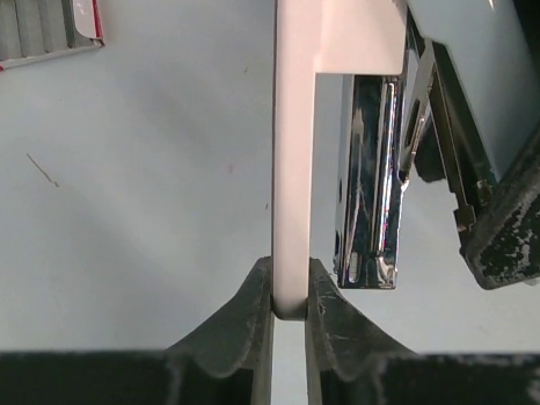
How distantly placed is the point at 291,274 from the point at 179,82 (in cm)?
16.5

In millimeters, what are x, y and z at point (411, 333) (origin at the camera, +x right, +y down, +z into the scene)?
(72, 67, 226)

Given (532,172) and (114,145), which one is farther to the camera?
(114,145)

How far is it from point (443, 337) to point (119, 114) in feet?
0.68

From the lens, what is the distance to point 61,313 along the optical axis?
0.821ft

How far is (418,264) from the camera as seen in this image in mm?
226

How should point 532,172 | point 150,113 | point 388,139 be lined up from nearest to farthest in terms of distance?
point 532,172 < point 388,139 < point 150,113

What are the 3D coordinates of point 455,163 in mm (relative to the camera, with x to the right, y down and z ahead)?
(44, -9, 106)

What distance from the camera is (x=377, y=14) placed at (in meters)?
0.10

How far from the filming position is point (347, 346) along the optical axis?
8.5cm

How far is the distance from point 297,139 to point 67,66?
7.76 inches

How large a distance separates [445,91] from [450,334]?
16.2 cm

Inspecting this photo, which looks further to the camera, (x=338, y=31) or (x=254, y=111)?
(x=254, y=111)

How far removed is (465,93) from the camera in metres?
0.10

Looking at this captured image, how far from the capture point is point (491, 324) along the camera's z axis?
22.1cm

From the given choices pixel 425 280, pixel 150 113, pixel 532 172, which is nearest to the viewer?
pixel 532 172

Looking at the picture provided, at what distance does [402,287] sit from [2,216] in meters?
0.22

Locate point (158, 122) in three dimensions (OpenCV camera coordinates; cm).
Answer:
(-6.0, -4.3, 24.6)

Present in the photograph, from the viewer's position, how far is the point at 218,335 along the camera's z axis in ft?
0.29

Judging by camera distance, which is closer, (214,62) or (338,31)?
(338,31)

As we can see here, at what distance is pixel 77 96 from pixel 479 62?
0.22 meters

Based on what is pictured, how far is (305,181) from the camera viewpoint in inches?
4.22

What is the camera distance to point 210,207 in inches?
9.49
